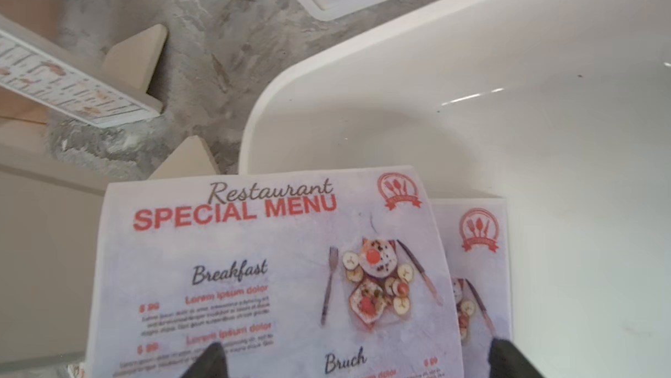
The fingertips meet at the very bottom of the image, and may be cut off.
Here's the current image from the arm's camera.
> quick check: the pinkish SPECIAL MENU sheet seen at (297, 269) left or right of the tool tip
left
